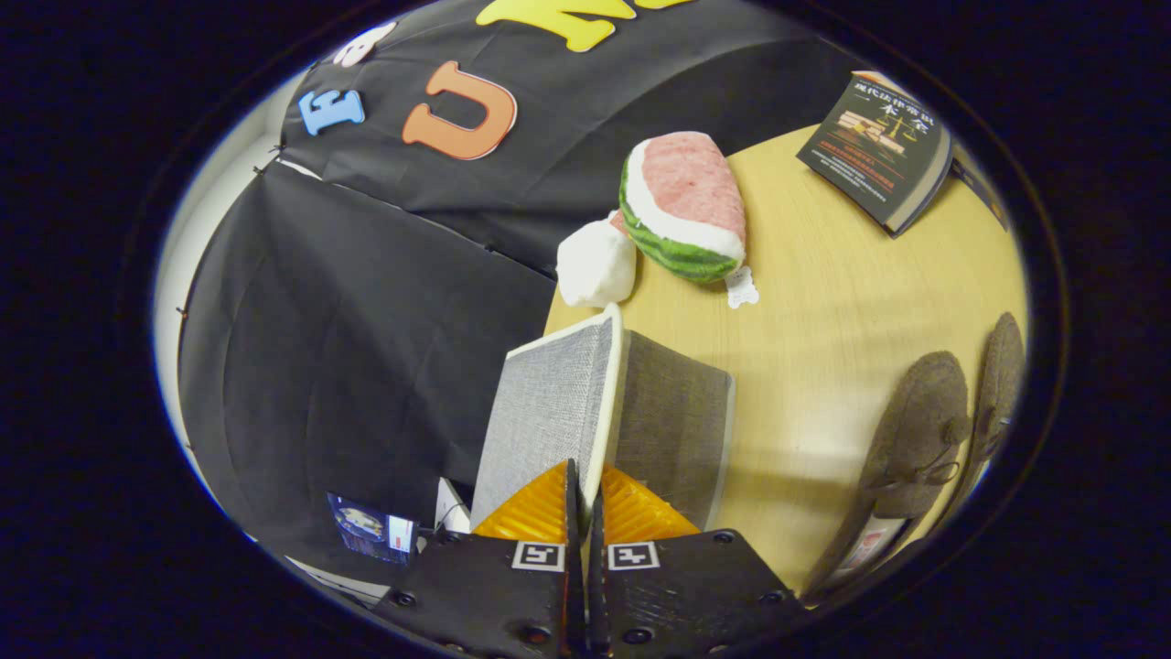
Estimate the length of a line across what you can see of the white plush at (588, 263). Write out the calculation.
Actual size ≈ 12.2 cm
Edges: (557, 263), (635, 263)
Size in pixels = 635 - 557 = 78 px
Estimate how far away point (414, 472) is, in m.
0.86
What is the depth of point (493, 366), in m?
1.00
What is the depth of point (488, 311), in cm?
98.2
